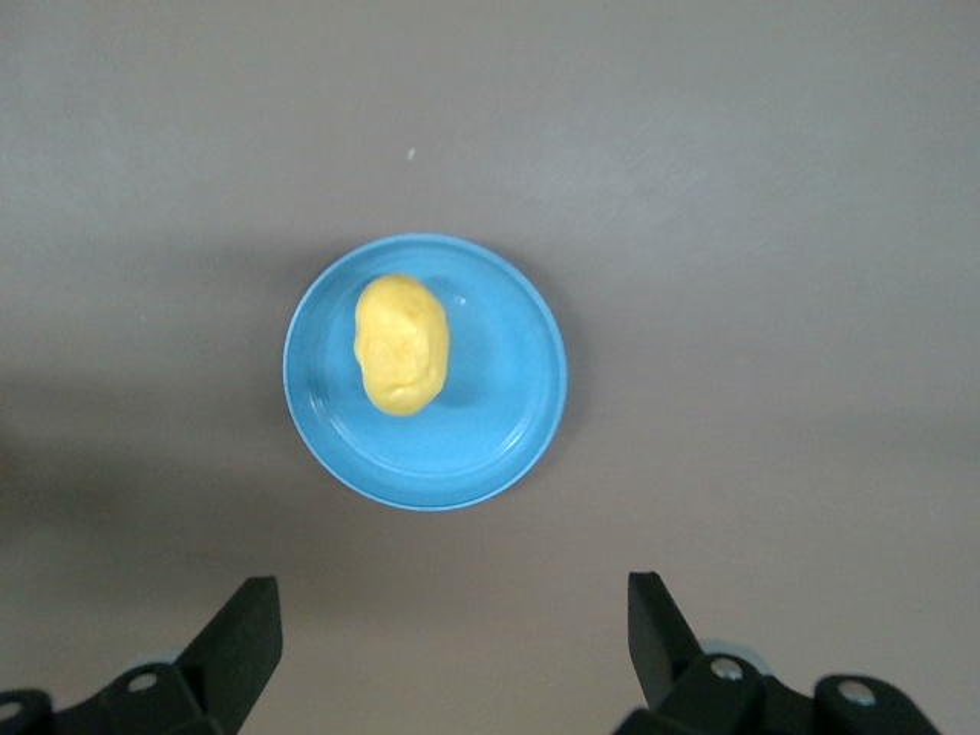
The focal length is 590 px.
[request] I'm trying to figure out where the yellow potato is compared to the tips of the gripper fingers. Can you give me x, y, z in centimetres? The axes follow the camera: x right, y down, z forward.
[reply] (-4.8, -9.1, 21.3)
